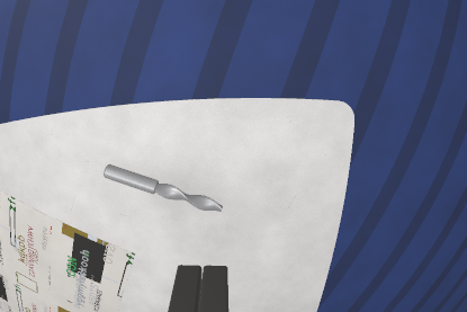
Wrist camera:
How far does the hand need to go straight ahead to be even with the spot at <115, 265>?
62 mm
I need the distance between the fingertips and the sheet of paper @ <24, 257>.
206 mm
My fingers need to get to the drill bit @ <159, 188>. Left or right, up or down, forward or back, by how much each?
Left by 32 mm; up by 32 mm; forward by 52 mm
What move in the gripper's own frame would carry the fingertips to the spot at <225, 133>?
Right by 12 mm; up by 68 mm; forward by 59 mm
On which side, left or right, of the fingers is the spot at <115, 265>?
Left
